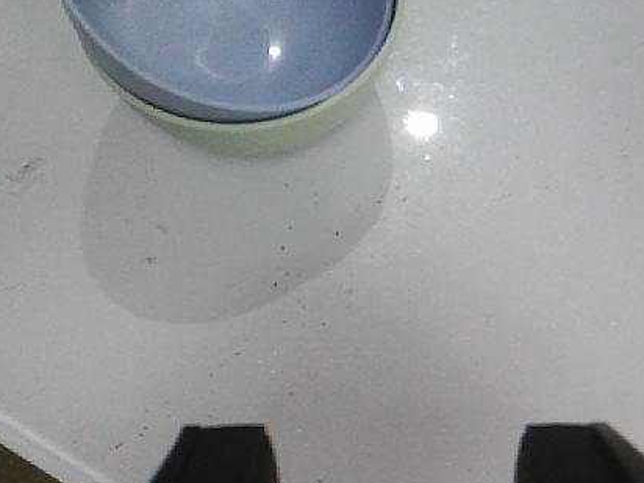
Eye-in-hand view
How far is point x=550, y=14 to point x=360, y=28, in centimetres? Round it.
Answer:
11 cm
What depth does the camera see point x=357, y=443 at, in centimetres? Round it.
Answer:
31 cm
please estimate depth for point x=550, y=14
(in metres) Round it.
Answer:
0.39 m
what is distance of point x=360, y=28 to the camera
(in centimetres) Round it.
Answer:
34 cm
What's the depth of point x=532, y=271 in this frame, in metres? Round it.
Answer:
0.33 m
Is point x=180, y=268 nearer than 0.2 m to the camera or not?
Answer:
no
